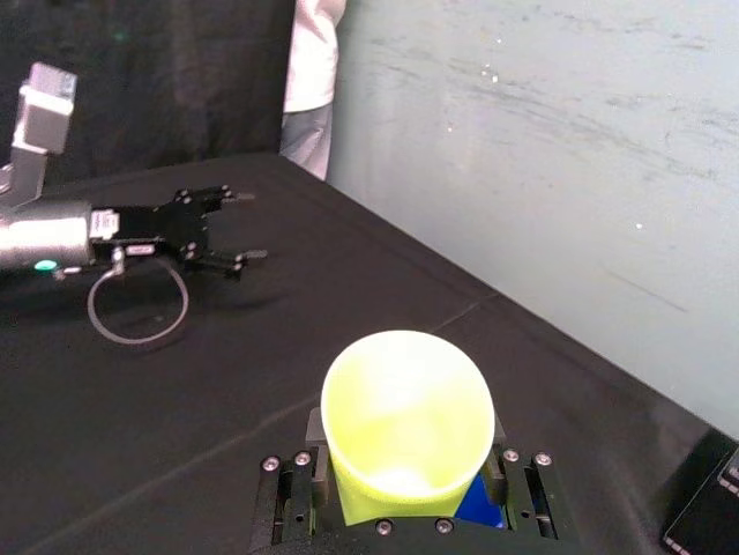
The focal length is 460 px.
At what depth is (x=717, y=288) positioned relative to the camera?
1.972 ft

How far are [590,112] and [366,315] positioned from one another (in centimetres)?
46.3

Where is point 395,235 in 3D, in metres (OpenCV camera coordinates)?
(0.031, -0.072, 0.666)

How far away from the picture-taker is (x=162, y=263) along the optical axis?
0.557 meters

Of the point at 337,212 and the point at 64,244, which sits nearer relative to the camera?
the point at 64,244

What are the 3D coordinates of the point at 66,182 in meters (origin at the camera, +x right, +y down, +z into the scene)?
(-0.492, -0.164, 0.720)

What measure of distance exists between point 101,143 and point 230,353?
0.496m

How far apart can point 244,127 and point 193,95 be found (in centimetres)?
10.8

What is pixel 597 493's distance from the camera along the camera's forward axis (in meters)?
0.352

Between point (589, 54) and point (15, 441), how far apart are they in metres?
0.797

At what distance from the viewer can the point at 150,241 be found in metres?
0.402

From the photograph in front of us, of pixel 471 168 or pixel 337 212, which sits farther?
pixel 471 168

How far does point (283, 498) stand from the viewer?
0.487 ft

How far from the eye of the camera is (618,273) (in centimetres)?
70.3

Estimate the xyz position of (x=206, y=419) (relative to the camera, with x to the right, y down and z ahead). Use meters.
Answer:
(-0.141, 0.113, 0.381)

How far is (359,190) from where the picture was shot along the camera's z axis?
3.909 feet

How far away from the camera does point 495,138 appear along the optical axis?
812mm

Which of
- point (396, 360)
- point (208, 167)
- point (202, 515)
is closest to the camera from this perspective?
point (396, 360)

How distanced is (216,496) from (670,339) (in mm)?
655

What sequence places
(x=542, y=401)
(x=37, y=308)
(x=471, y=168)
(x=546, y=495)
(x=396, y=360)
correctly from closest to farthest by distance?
(x=546, y=495), (x=396, y=360), (x=542, y=401), (x=37, y=308), (x=471, y=168)

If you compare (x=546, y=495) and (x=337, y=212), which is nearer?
(x=546, y=495)

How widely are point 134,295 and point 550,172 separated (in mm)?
639

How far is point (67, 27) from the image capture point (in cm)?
62.5
